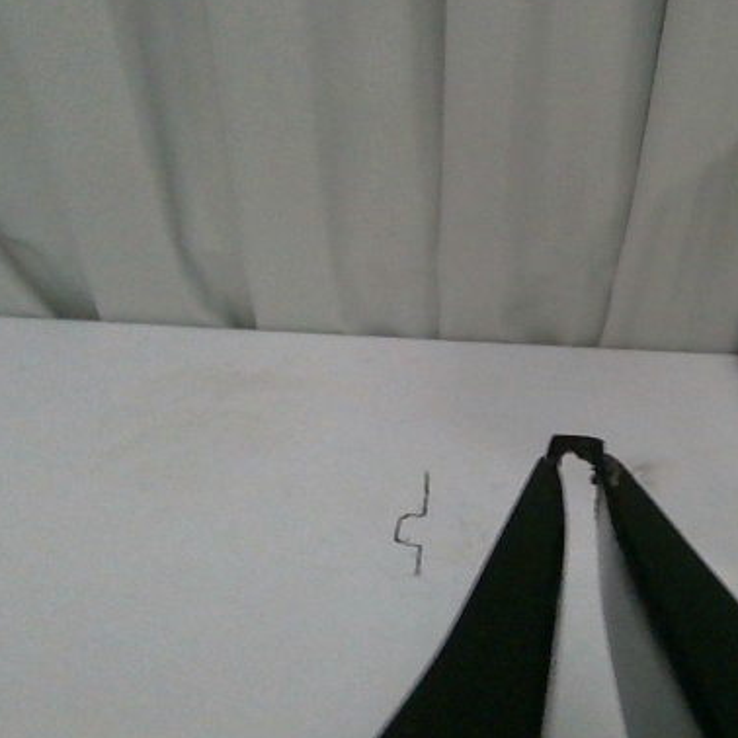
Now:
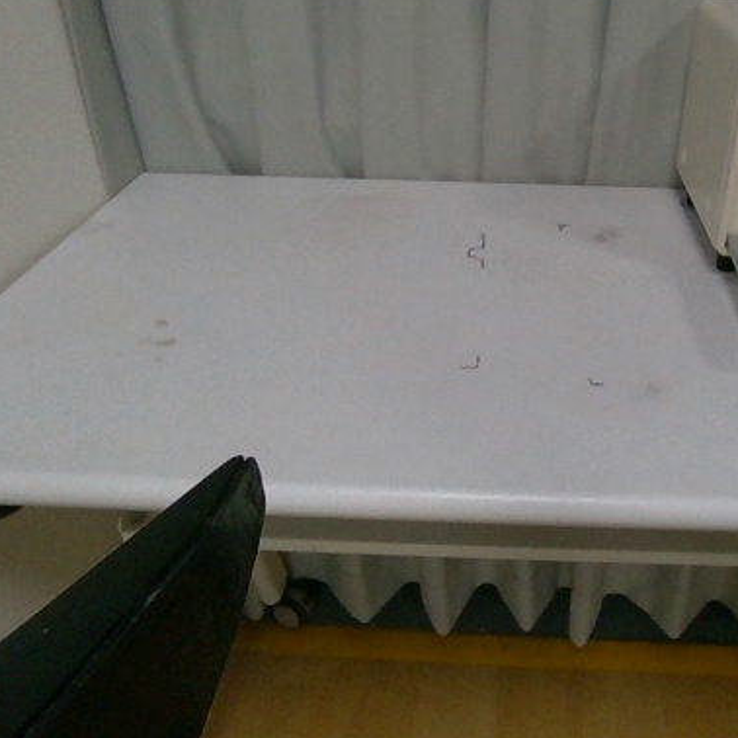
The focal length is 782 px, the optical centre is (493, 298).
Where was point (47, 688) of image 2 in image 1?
on the gripper
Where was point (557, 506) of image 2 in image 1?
hidden
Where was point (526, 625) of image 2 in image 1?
hidden
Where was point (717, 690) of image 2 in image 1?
hidden
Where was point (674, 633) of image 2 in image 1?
hidden
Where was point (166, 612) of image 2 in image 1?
on the gripper
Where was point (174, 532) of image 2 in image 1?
on the gripper
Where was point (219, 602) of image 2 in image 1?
on the gripper
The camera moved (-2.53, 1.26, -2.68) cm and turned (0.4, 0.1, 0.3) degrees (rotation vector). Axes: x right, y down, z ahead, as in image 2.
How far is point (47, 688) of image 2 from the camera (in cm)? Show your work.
Match in image 1: it moves with the camera, so can't triangulate
Depth by eye ≈ 6.4 cm
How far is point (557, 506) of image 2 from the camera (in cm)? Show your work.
Match in image 1: hidden, so can't triangulate
Depth by eye ≈ 44.7 cm
